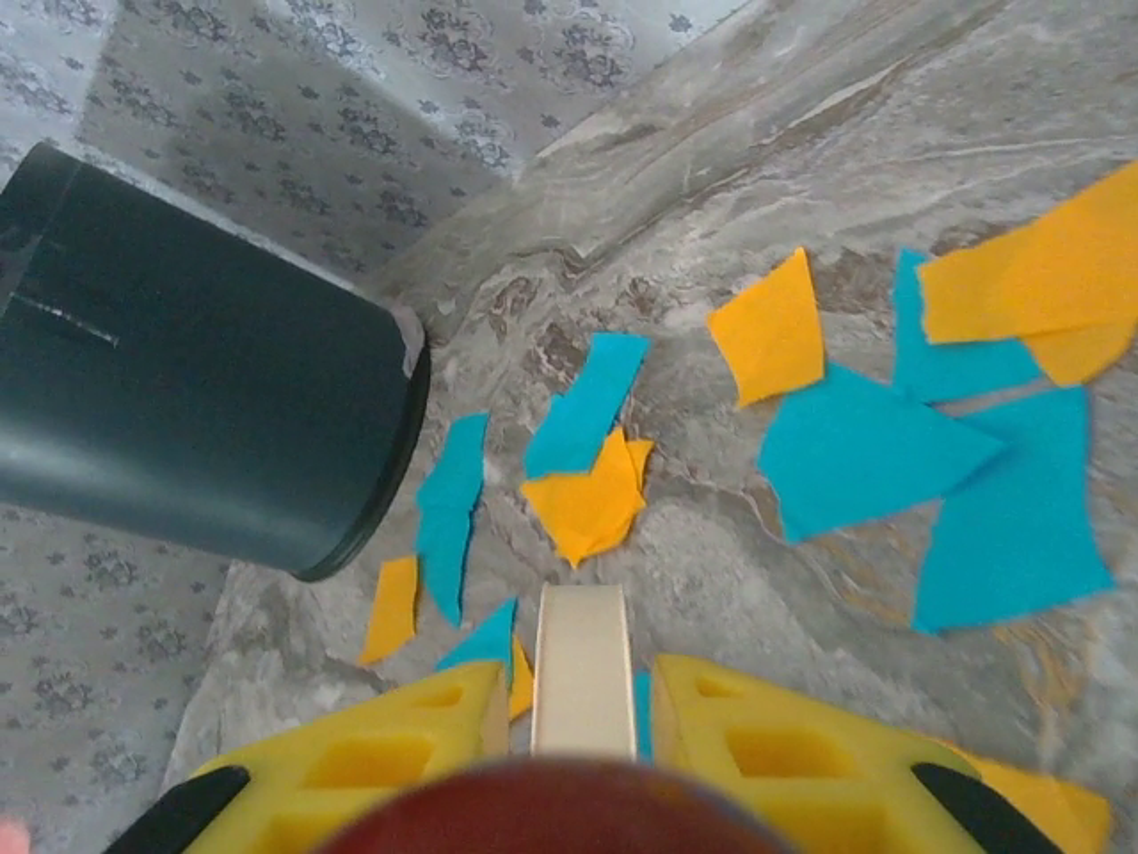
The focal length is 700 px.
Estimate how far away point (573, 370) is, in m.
0.39
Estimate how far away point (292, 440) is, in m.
0.45
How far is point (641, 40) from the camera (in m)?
0.42
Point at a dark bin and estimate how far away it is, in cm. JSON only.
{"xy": [203, 395], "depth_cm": 41.9}
